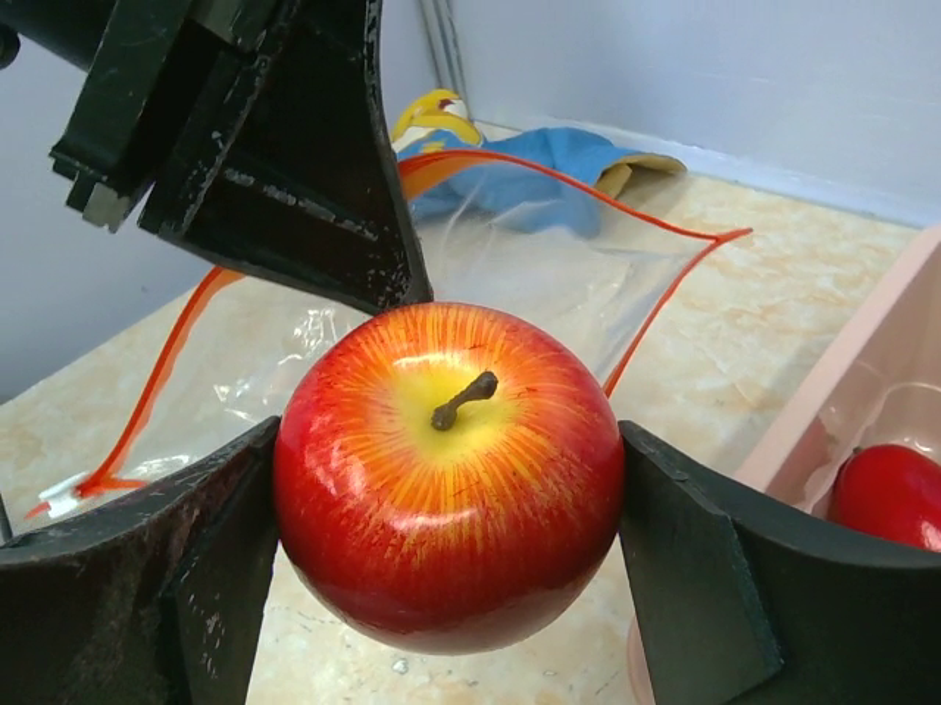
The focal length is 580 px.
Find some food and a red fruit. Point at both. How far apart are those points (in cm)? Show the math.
Food: at (446, 525), depth ≈ 9.8 cm
Red fruit: at (887, 491), depth ≈ 28.1 cm
Difference in the image plane ≈ 21.4 cm
Depth difference = 28.1 - 9.8 = 18.3 cm
Distance = √(difference in the image plane² + depth difference²) = √(21.4² + 18.3²) = 28.2 cm
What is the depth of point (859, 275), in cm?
46.8
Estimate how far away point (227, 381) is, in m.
0.54
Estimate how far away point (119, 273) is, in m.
0.67
